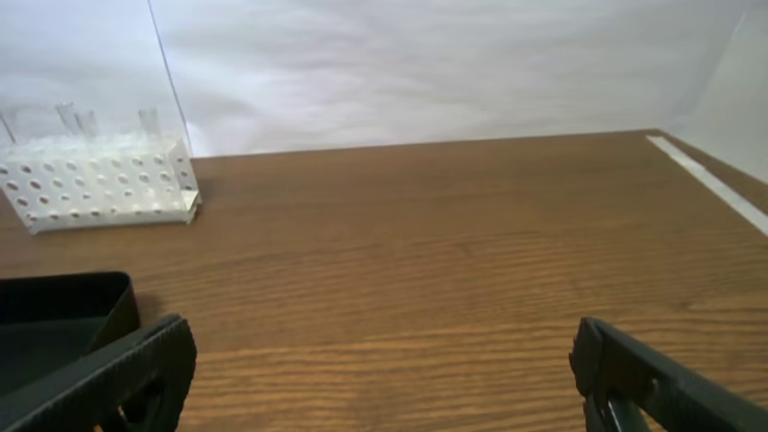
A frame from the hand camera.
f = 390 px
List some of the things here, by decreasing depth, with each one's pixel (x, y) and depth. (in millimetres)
- white perforated rack: [67, 181], 415 mm
- black plastic bin: [48, 323], 324 mm

